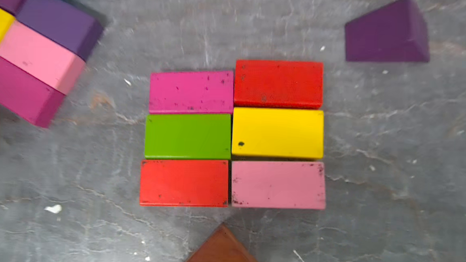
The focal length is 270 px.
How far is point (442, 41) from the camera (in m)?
0.20
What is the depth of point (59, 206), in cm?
20.2
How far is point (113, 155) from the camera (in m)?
0.20
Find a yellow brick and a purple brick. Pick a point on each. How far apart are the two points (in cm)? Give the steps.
Yellow brick: pixel (272, 132), depth: about 18.2 cm
Purple brick: pixel (385, 36), depth: about 18.0 cm
Gap across the image: about 9.6 cm
Depth gap = 18.2 - 18.0 = 0.2 cm
Distance = sqrt(gap across the image^2 + depth gap^2) = sqrt(9.6^2 + 0.2^2) = 9.6 cm
